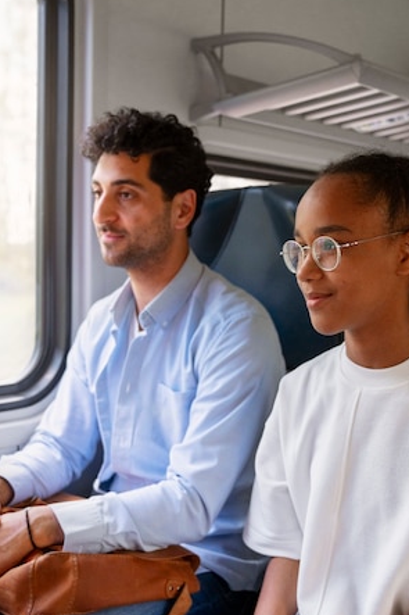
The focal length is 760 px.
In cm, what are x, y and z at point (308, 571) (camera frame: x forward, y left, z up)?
(132, -18, -46)

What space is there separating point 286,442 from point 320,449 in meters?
0.09

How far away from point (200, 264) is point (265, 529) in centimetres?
79

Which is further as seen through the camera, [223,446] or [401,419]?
[223,446]

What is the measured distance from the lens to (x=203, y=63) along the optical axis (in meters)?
2.67

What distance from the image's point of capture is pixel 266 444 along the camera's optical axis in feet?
4.80

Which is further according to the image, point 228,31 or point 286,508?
point 228,31

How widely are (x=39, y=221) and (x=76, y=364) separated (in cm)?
53

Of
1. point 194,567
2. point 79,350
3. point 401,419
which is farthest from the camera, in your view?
point 79,350

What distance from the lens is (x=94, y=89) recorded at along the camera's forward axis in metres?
2.35

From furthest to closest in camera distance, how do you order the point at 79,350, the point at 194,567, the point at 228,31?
the point at 228,31
the point at 79,350
the point at 194,567

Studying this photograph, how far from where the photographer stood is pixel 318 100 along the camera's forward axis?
2.65 m

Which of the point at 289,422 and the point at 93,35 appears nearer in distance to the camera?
the point at 289,422

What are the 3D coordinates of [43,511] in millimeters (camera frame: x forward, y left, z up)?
(1627, 348, -441)

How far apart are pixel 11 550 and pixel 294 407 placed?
67 centimetres

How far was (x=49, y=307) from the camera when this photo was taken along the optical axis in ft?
7.91

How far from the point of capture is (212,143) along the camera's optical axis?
274 cm

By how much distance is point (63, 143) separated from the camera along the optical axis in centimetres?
237

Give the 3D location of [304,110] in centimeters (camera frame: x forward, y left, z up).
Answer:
(275, -35, 69)

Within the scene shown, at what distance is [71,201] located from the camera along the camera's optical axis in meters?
2.40

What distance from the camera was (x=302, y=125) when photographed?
9.61ft

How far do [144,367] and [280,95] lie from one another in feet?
3.46

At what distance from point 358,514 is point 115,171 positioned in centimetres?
109
